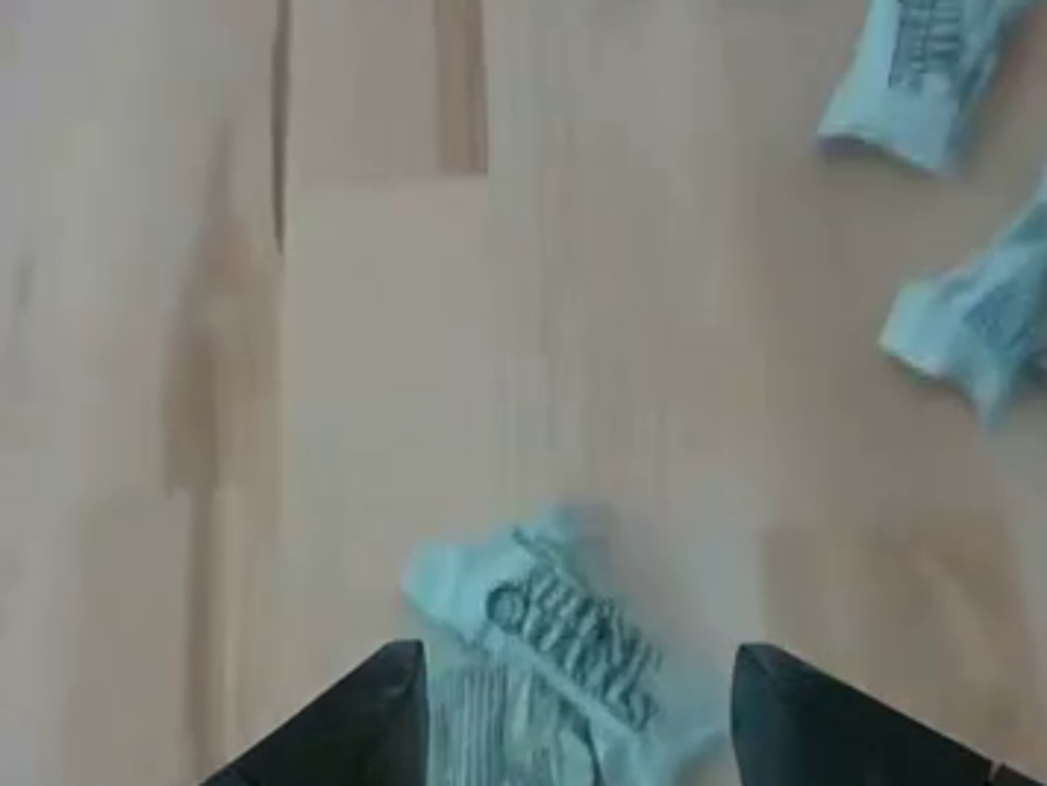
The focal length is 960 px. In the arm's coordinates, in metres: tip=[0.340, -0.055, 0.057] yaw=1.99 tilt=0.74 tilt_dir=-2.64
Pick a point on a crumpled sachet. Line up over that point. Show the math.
Crumpled sachet: pixel (533, 713)
Spot straight below the gripper: (581, 747)
Offset right in the image: about -0.008 m
Offset up in the image: about 0.006 m
Image right, in the arm's axes = (cos(yaw), sin(yaw)) = (cos(1.99), sin(1.99)) = (-0.407, 0.913)
Image up, in the arm's axes = (-sin(yaw), cos(yaw)) = (-0.913, -0.407)
Move = offset right * image right + offset up * image up = -0.008 * (-0.407, 0.913) + 0.006 * (-0.913, -0.407) = (-0.002, -0.010) m
New position = tip + move = (0.340, -0.055) + (-0.002, -0.010) = (0.338, -0.065) m
Length of the move = sqrt((-0.002)^2 + (-0.010)^2) = 0.010 m
Lined up already (within 0.02 m)? 0.010 < 0.02, so yes
